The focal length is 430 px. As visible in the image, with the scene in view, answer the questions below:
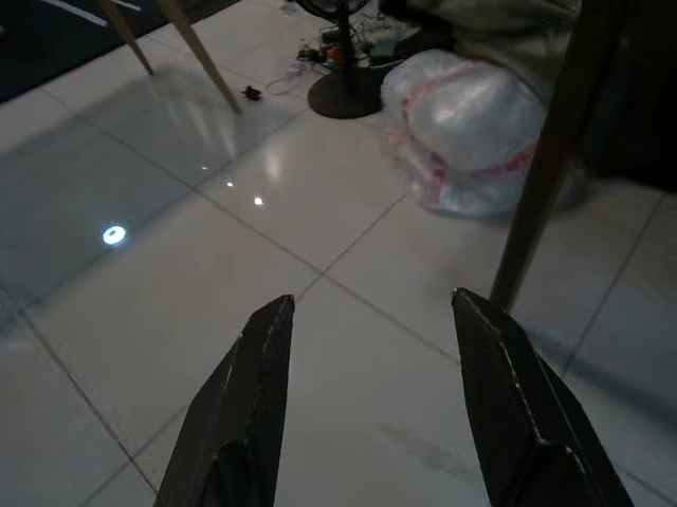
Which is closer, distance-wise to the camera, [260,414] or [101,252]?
[260,414]

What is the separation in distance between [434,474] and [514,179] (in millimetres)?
749

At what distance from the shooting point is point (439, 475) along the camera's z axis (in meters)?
0.815

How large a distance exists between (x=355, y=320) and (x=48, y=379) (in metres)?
0.721

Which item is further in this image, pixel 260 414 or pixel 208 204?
pixel 208 204

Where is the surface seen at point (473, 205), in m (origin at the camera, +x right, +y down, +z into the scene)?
(0.352, -0.126, 1.188)

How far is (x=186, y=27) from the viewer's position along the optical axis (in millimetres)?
1384

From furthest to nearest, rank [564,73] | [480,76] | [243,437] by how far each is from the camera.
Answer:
[480,76]
[564,73]
[243,437]

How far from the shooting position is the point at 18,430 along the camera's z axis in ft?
3.054

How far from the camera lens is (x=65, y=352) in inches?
40.76

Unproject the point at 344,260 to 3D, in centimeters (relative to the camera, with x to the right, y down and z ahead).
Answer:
(0.1, 2.2, 113.9)

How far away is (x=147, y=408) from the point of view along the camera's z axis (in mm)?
925

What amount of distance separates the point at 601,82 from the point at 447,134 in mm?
515

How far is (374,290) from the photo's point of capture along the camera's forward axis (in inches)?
42.33

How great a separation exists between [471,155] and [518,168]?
0.143 m

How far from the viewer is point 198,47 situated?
1.435 meters

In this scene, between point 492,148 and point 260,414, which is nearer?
point 260,414

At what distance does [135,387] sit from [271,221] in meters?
0.541

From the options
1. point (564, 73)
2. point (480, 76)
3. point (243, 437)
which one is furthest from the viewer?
point (480, 76)

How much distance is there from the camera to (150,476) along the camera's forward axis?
0.841m

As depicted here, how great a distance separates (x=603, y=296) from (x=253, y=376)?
3.835ft

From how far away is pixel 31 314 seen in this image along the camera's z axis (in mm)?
1118

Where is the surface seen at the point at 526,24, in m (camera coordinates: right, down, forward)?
(0.438, -0.547, 1.049)
